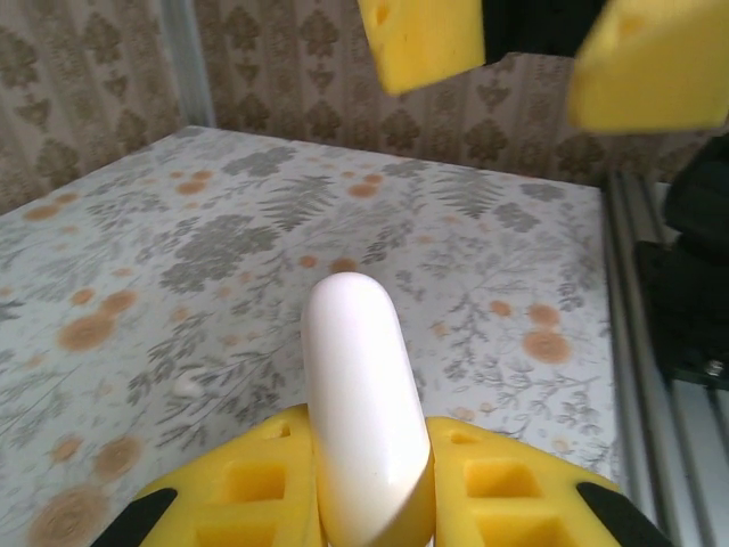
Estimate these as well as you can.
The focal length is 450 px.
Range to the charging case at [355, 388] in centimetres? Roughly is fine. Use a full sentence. The photo places the charging case at [355, 388] at a depth of 8 cm.
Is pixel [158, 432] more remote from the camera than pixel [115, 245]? nope
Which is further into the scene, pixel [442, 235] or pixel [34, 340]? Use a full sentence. Comparing pixel [442, 235] with pixel [34, 340], the object at greater depth is pixel [442, 235].
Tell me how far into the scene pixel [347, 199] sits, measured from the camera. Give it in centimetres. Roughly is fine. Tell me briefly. Along the camera's viewing axis, pixel [347, 199] is 59 cm out.
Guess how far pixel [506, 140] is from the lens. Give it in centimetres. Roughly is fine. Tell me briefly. The depth of pixel [506, 140] is 69 cm.
